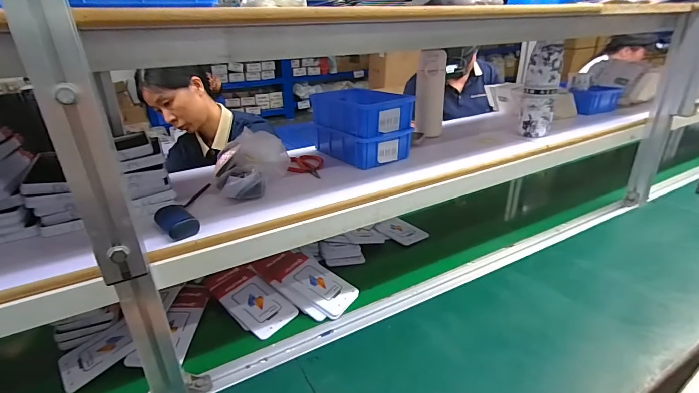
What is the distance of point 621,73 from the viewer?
111.5 centimetres

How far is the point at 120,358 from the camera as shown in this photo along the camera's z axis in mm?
532

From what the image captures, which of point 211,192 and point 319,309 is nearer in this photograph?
point 211,192

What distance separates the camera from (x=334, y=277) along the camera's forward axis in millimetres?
717

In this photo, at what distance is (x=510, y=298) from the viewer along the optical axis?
67.6cm

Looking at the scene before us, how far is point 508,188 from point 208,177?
1124 mm

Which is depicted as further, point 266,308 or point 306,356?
point 266,308

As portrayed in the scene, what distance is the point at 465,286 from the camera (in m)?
0.716

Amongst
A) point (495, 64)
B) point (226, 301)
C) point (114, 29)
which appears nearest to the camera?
point (114, 29)

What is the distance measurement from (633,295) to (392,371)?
50.0 cm

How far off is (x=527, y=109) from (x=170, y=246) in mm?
788

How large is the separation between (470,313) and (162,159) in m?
0.566

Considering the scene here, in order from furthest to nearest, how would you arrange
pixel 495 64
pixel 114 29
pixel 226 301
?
pixel 495 64 > pixel 226 301 > pixel 114 29

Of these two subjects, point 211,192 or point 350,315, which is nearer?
point 211,192

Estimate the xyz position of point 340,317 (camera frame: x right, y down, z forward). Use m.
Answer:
(-0.018, 0.215, 0.647)

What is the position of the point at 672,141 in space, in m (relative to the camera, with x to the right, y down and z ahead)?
(1.575, -0.268, 1.929)

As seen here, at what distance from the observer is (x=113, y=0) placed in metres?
0.310

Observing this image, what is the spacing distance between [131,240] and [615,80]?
4.264 feet

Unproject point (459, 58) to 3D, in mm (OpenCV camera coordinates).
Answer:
(424, -538, 1467)

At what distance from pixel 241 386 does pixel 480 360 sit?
35.8 cm

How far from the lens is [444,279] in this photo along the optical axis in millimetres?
745

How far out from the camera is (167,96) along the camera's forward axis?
945 millimetres

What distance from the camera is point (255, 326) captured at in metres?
0.618
